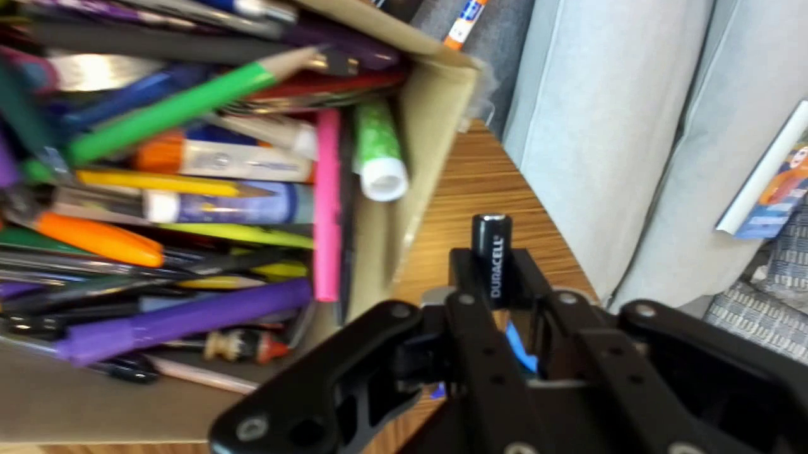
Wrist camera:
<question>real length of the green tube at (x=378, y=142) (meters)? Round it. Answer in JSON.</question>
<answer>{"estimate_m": 0.05}</answer>
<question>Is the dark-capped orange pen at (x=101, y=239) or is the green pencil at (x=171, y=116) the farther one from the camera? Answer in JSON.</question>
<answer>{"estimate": "dark-capped orange pen"}</answer>
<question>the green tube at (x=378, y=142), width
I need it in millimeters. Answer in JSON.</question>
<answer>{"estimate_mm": 21}</answer>
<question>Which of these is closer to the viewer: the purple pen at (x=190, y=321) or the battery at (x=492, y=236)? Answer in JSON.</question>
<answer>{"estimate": "battery"}</answer>
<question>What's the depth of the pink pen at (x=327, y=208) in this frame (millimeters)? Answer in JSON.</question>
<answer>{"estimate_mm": 209}</answer>
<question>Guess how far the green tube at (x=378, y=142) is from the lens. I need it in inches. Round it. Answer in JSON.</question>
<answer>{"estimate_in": 9}</answer>
